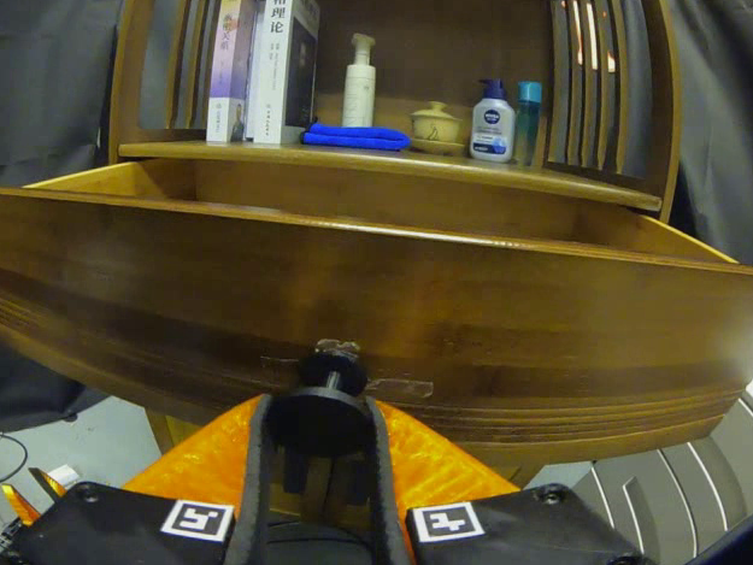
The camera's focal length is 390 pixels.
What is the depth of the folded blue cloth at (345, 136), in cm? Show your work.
Actual size: about 13.8 cm
Endpoints: (303, 134), (410, 141)
Apparent size = sqrt((410 - 303)^2 + (141 - 134)^2) = 107 px
Depth = focal length * actual size / apparent size = 390 * 13.8 / 107 = 50.3 cm
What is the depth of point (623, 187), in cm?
31.8
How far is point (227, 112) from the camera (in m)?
0.454
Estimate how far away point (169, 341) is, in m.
0.177
